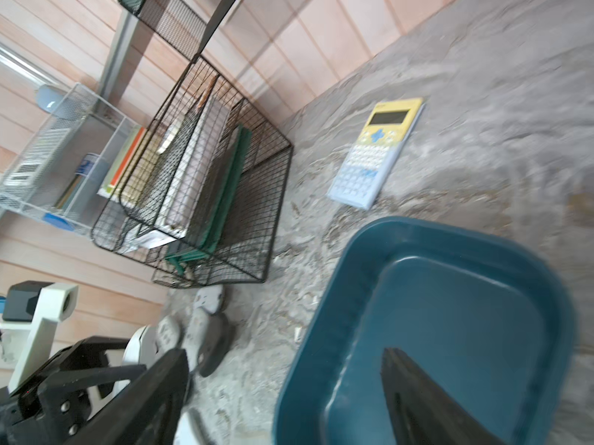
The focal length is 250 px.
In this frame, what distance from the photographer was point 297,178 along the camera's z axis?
50.1 cm

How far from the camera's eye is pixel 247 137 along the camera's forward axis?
515mm

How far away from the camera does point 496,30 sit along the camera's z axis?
325mm

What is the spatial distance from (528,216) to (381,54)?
1.245 feet

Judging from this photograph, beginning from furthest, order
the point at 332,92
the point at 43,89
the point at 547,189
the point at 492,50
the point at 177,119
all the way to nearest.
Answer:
the point at 43,89
the point at 332,92
the point at 177,119
the point at 492,50
the point at 547,189

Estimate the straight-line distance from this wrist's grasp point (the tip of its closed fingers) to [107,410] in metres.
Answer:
0.06

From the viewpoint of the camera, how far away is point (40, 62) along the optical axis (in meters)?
0.66

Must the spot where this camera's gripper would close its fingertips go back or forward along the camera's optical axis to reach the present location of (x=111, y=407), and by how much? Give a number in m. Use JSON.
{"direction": "back", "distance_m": 0.031}

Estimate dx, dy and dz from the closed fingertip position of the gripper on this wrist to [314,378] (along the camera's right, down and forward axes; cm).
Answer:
(2.2, 10.5, 17.2)

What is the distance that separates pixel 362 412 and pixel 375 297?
0.11 metres

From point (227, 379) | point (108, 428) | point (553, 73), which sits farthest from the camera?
point (227, 379)

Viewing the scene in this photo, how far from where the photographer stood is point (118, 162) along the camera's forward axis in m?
0.52

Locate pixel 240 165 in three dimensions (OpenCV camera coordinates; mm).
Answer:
(-115, -106, 490)

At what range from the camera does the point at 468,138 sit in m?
0.29

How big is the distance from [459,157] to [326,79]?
37.1 centimetres

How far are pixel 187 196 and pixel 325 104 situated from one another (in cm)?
34.3

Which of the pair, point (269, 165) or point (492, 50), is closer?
point (492, 50)

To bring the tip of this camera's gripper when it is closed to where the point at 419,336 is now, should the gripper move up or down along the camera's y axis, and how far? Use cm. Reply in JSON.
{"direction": "down", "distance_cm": 5.2}

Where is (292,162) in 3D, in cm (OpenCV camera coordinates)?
(-1.3, -12.1, 53.9)

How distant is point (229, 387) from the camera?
40.2cm

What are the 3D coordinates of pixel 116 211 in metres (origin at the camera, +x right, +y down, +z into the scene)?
(-0.483, -0.028, 0.640)

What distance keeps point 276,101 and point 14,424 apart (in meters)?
0.65

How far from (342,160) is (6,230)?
2.632 ft

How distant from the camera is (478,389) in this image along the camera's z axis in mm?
205

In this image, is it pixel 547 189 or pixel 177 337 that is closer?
pixel 547 189

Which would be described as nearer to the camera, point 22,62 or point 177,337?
point 177,337

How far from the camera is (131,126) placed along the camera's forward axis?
0.72 meters
